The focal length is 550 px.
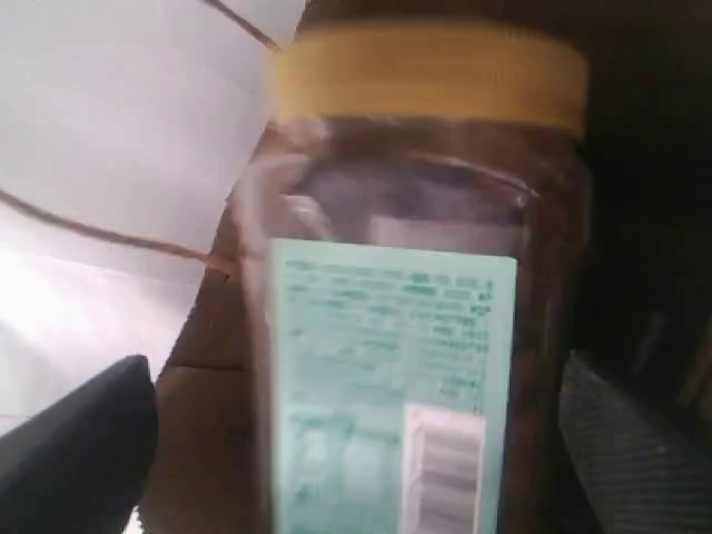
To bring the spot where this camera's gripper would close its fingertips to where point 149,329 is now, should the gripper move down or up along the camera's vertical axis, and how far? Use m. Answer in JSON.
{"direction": "down", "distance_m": 0.066}

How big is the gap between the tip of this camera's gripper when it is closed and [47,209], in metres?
0.46

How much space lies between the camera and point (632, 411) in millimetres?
92

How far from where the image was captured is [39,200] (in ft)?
1.57

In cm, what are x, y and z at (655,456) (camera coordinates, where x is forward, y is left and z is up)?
(8.6, -4.7, -3.3)

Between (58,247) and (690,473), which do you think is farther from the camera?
(58,247)

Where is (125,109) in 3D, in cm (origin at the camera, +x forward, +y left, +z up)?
(46.6, 19.3, 11.2)

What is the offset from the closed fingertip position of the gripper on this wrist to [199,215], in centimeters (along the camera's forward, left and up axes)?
(44.0, 15.9, 5.9)

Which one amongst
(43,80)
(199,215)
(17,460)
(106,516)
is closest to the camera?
(17,460)

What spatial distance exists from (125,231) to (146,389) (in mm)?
470

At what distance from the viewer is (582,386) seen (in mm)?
109

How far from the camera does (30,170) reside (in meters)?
0.46

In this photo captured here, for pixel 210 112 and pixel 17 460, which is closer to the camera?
pixel 17 460

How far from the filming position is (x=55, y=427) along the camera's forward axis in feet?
0.28

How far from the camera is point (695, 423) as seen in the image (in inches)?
3.39

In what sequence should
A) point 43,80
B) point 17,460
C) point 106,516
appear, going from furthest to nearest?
point 43,80 > point 106,516 > point 17,460

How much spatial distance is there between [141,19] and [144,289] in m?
0.28

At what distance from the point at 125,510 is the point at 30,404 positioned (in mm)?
535

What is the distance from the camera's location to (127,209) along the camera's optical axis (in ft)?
1.73

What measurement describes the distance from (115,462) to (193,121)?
0.43 m

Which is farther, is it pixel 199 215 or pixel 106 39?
pixel 199 215

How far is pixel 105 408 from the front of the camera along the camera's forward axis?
0.311ft

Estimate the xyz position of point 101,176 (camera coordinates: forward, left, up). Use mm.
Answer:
(495, 226, 59)

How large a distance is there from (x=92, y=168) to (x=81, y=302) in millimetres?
142

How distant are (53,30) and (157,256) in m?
0.24

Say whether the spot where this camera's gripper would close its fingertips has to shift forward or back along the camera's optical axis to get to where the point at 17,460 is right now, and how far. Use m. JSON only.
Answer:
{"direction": "back", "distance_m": 0.044}

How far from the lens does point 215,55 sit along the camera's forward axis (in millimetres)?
469
